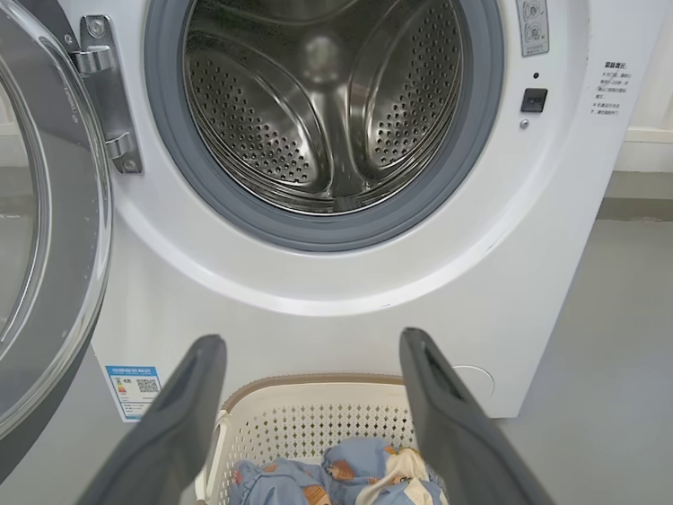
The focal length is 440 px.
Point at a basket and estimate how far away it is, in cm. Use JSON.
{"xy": [287, 415], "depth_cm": 55.8}
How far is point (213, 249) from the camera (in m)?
0.485
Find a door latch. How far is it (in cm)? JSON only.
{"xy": [96, 61], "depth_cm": 35.7}
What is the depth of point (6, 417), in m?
0.214
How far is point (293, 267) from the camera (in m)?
0.502
